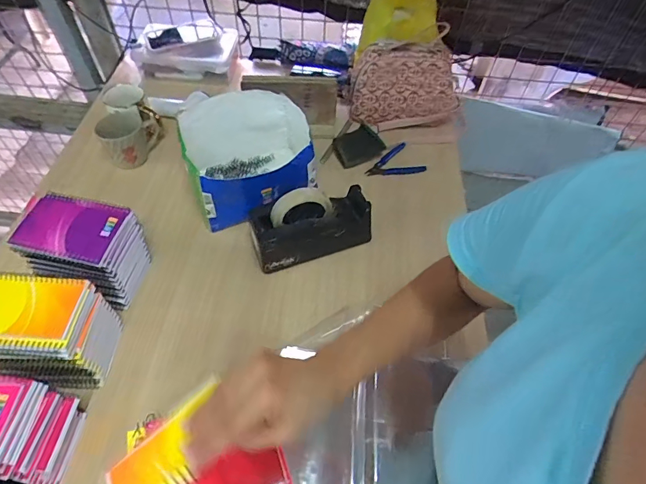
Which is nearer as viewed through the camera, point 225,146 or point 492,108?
point 225,146

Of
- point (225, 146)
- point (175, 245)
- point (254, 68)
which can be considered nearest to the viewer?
point (175, 245)

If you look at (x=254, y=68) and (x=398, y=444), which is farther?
(x=254, y=68)

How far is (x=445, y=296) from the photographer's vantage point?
43.4 centimetres

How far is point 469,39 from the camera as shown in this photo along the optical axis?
1145 millimetres

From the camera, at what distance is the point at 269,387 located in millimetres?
327

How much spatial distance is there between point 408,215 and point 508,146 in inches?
25.51

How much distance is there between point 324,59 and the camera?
3.757ft

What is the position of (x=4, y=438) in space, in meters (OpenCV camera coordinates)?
(-0.333, 0.206, 0.436)

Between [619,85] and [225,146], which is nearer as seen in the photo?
[225,146]

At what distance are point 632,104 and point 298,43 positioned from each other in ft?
3.492

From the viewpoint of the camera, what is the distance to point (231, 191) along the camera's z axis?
699mm

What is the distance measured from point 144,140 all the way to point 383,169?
0.507 meters

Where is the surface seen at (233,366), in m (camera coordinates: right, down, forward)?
(-0.137, 0.191, 0.637)

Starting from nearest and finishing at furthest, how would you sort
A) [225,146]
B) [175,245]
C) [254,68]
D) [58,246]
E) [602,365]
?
1. [602,365]
2. [58,246]
3. [175,245]
4. [225,146]
5. [254,68]

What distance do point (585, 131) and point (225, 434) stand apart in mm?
1402

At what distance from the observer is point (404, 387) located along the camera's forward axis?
0.619 meters

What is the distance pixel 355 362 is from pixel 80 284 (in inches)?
14.93

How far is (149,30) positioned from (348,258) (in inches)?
33.59

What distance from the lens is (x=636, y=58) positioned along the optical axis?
1180mm

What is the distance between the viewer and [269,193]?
28.74 inches

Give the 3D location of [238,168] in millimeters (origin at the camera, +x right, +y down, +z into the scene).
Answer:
(-179, -155, 881)

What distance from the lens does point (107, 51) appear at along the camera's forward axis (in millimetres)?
1104
